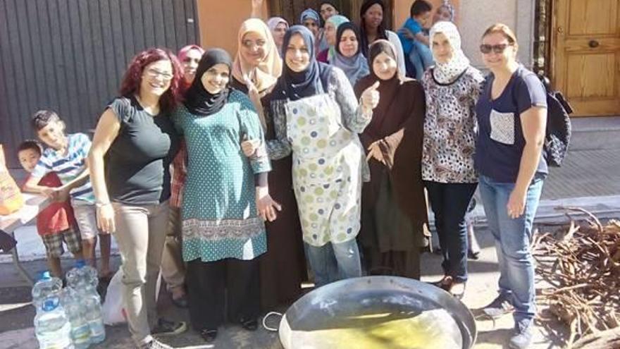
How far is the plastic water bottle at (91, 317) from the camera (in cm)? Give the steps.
Edge pixels: (86, 285), (95, 343)
Actual size ≈ 35.3 cm
Apparent size = √((95 − 86)² + (343 − 285)²) = 59 px
Focal length ≈ 620 px
Distance from the camera = focal length × actual size ÷ apparent size = 620 × 35.3 ÷ 59 = 370.9 cm
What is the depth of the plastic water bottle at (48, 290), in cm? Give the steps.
Edge pixels: (32, 300), (62, 282)
Actual size ≈ 20.8 cm
Apparent size = √((62 − 32)² + (300 − 282)²) = 35 px
Distance from the camera = focal length × actual size ÷ apparent size = 620 × 20.8 ÷ 35 = 368.5 cm
